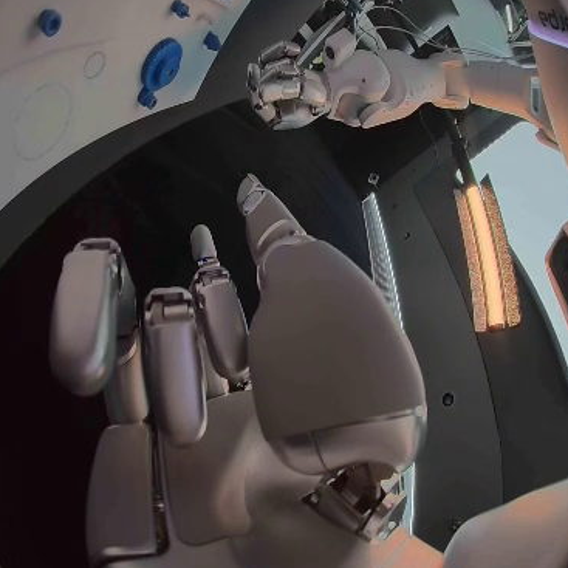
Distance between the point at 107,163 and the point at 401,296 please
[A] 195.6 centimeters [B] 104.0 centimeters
[A]
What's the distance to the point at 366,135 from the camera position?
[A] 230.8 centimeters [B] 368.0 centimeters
[A]
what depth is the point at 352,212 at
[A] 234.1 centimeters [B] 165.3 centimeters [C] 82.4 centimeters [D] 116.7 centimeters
[A]
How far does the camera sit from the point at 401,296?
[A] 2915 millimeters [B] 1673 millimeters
[B]
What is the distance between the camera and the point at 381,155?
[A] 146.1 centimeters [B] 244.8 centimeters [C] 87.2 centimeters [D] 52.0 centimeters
[B]
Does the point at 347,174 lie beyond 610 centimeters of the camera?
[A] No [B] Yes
[A]
